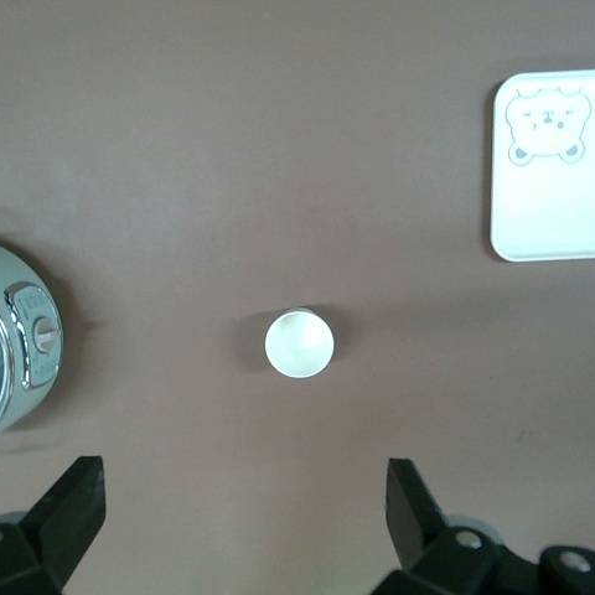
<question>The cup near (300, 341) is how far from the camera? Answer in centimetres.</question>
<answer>54.6</answer>
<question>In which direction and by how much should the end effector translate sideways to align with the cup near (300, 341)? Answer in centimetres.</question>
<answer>right by 3.8</answer>
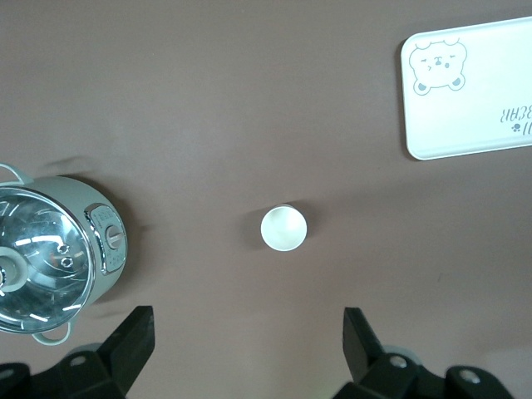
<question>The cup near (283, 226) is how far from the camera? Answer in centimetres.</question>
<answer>54.5</answer>
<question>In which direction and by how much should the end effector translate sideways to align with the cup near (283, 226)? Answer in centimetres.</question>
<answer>right by 3.5</answer>
